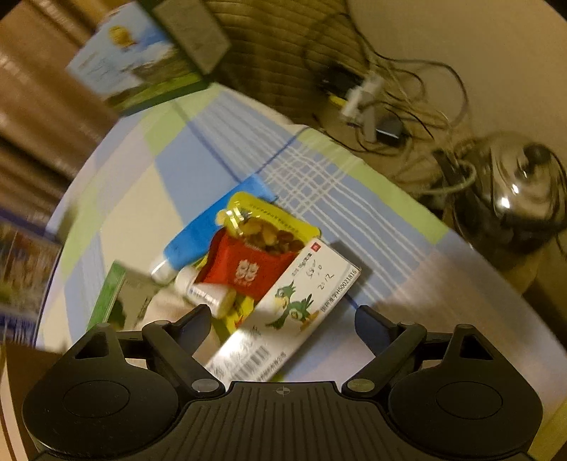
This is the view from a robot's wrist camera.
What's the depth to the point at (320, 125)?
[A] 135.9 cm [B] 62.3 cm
B
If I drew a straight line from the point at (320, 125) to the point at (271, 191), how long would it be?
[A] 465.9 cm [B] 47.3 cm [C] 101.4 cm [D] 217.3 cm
B
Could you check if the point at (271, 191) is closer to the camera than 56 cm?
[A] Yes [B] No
A
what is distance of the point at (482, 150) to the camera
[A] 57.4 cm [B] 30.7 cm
B
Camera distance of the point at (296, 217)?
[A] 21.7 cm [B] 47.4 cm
A
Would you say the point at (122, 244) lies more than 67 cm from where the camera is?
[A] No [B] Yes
A
